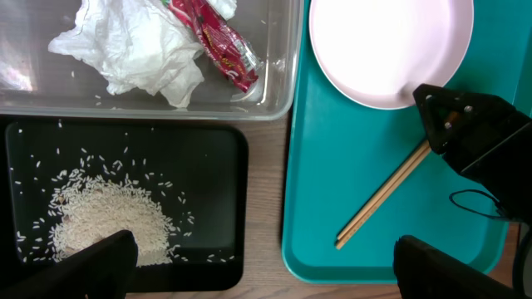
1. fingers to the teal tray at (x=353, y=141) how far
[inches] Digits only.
10.2
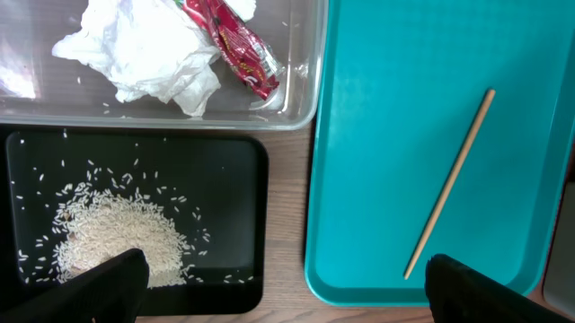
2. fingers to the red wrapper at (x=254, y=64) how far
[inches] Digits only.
8.4
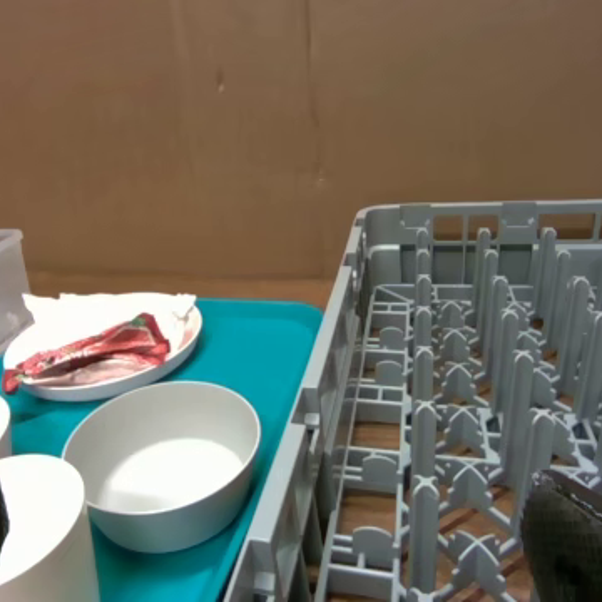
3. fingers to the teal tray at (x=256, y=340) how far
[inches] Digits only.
17.1
